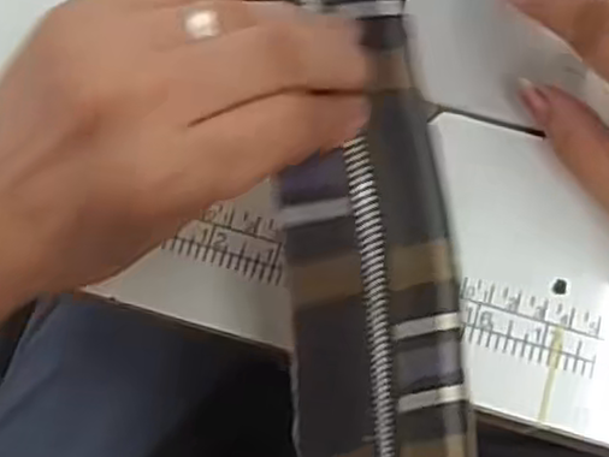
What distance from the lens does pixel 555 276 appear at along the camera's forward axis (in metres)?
0.312

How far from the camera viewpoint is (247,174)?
22.9 cm

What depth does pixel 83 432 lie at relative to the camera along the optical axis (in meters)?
0.468

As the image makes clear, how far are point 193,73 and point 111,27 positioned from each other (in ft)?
0.090

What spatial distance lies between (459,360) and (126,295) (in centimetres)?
12.2

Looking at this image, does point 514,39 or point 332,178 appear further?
point 514,39

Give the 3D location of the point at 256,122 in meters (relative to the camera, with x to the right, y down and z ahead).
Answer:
(-0.013, -0.028, 0.229)

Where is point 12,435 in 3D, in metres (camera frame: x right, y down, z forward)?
(-0.163, 0.116, 0.467)

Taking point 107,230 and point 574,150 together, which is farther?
point 574,150

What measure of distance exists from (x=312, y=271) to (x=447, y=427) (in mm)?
79

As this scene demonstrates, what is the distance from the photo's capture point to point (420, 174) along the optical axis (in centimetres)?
29.1

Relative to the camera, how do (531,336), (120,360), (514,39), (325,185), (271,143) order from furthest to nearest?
(120,360), (514,39), (531,336), (325,185), (271,143)

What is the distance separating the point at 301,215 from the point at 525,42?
0.131 meters

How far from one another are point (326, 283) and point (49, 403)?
0.263 m

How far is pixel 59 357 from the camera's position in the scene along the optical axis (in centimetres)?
48.2

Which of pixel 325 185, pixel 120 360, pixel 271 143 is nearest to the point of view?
pixel 271 143

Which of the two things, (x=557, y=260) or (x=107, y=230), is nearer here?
(x=107, y=230)

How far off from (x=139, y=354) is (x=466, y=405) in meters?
0.235

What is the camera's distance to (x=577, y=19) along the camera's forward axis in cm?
27.7

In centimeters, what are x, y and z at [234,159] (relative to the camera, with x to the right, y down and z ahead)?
(-1.9, -1.8, 22.7)

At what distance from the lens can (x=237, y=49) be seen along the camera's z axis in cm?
23.4

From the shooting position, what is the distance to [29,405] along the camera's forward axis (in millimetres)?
471

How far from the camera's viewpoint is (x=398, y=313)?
0.938 ft
